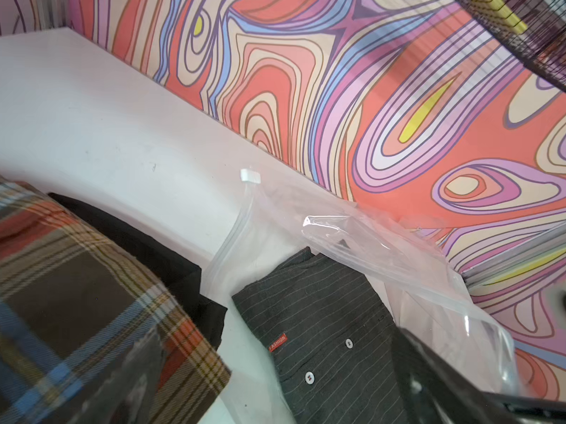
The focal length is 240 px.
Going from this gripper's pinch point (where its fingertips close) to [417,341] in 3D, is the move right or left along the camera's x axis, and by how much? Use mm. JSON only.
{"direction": "right", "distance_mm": 49}

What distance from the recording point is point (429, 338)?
464mm

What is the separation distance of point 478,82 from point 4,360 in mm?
680

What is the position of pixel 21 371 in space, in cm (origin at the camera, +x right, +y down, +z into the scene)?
(-13.1, 7.5, 11.5)

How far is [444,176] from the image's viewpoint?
57.4 centimetres

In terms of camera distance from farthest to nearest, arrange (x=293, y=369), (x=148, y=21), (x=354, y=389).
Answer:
1. (x=148, y=21)
2. (x=354, y=389)
3. (x=293, y=369)

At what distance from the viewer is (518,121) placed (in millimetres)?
483

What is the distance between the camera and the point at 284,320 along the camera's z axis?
30.5 centimetres

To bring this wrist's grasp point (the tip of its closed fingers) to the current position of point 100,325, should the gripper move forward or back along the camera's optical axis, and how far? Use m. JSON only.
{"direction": "forward", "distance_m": 0.043}

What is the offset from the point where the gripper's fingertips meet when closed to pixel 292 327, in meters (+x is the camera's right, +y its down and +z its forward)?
(0.014, 0.087, 0.206)

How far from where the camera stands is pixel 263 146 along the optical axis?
594 millimetres

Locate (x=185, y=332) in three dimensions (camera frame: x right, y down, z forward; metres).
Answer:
(-0.067, 0.078, 0.162)

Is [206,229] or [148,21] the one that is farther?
[148,21]

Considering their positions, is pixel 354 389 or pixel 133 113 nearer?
pixel 354 389

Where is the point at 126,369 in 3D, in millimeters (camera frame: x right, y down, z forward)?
(-50, 47, 75)

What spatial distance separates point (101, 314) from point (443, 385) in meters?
0.172

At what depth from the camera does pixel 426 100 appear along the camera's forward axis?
48.7cm

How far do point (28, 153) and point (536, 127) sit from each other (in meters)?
0.852

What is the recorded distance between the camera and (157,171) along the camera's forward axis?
1.211 feet

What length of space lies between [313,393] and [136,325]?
215mm

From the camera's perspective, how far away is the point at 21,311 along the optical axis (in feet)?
0.395

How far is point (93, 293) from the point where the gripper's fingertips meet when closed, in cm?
12.5

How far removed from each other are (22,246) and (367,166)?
593mm

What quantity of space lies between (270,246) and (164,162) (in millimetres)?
221

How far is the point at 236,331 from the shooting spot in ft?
0.966

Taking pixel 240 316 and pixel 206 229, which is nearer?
pixel 240 316

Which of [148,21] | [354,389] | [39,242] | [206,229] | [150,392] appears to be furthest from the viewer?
[148,21]
